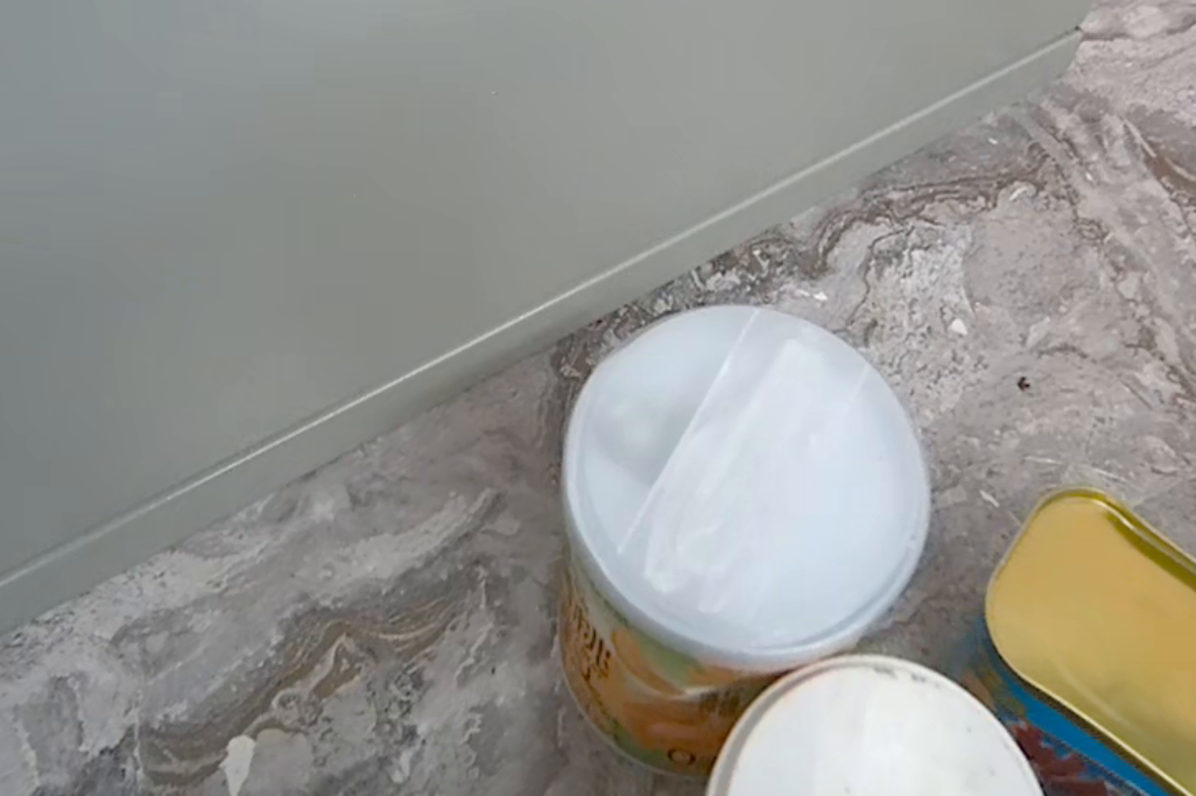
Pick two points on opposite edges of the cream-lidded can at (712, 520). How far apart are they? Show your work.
Actual size ≈ 7.0 cm
Edges: (589, 380), (828, 653)
Apparent size = sqrt((828 - 589)^2 + (653 - 380)^2) = 363 px
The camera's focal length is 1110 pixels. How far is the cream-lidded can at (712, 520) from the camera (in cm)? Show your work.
Distance from the camera = focal length * actual size / apparent size = 1110 * 7.0 / 363 = 21.4 cm
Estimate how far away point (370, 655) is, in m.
0.281
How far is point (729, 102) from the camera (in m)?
0.312
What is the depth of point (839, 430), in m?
0.234
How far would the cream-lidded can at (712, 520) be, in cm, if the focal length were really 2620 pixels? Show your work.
Distance from the camera = focal length * actual size / apparent size = 2620 * 7.0 / 363 = 50.5 cm
